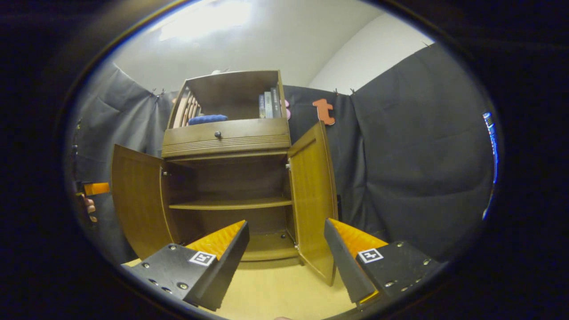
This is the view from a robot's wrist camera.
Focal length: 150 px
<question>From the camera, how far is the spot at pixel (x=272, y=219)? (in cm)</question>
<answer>87 cm</answer>
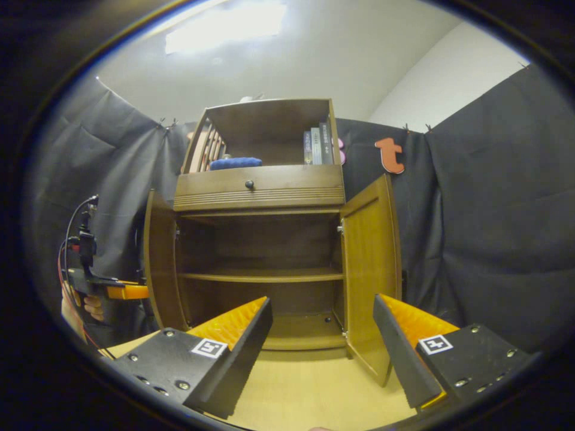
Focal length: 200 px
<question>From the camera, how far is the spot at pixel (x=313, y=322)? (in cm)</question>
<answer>75 cm</answer>
